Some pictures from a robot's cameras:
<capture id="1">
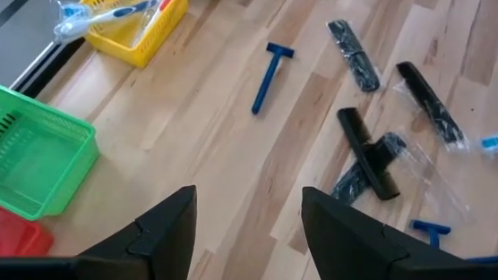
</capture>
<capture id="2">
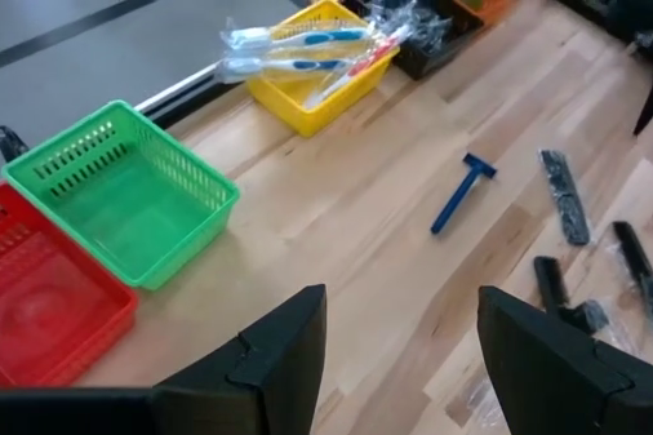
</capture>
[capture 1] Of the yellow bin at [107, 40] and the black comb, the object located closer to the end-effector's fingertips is the yellow bin.
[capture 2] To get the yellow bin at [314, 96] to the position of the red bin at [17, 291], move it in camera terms 9 inches left, 8 inches down and 5 inches back.
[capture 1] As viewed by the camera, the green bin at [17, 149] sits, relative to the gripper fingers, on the left.
